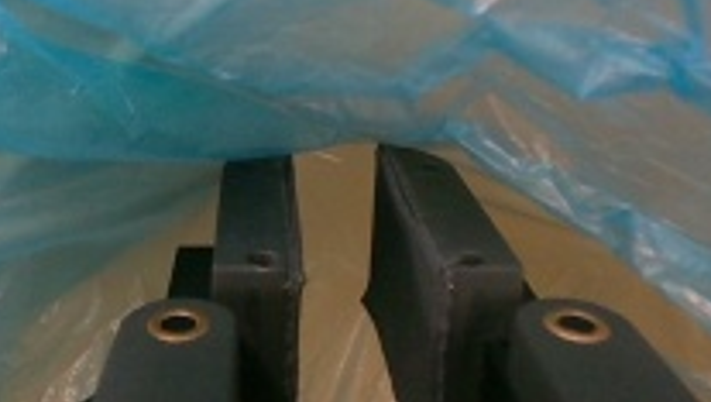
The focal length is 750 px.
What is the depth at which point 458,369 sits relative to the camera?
0.091m

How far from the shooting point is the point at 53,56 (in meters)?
0.129

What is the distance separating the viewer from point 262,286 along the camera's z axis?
0.087 m

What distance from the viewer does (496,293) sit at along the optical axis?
3.52 inches

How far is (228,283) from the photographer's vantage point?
8.7 centimetres

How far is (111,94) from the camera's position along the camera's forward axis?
13.3cm
